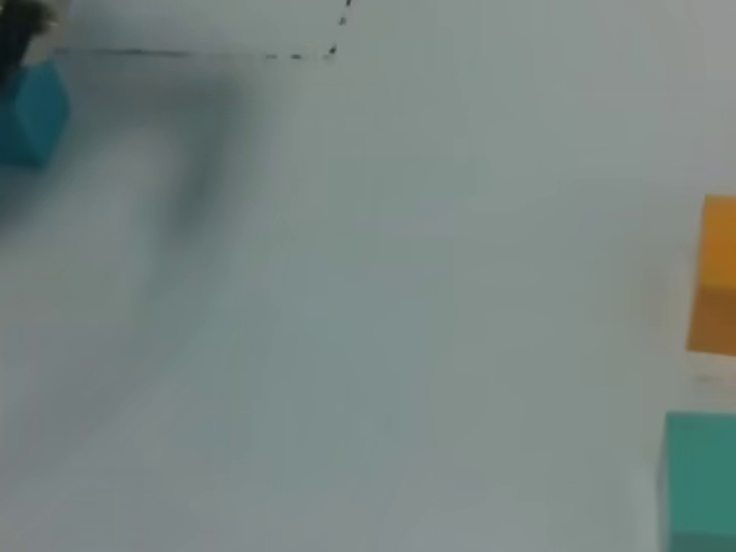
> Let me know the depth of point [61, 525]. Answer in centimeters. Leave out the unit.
39.8
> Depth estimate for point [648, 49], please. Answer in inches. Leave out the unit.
20.5
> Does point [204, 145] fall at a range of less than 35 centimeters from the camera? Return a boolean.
false
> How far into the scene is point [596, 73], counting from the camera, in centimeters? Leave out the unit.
51.5
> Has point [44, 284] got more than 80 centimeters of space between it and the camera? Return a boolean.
false
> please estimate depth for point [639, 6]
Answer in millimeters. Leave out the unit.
540
